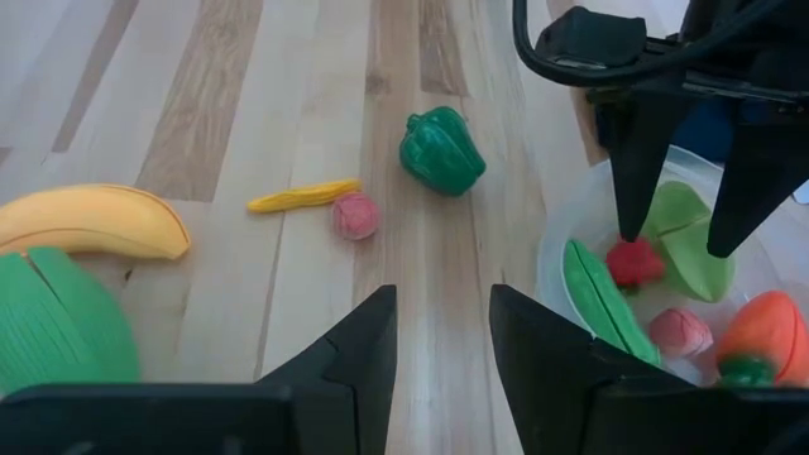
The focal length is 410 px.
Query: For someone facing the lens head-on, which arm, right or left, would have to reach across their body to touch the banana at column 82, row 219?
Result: left
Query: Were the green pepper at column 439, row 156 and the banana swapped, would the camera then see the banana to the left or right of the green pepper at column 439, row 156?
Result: right
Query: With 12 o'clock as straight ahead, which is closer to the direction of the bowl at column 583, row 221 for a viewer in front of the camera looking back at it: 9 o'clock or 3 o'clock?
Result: 9 o'clock
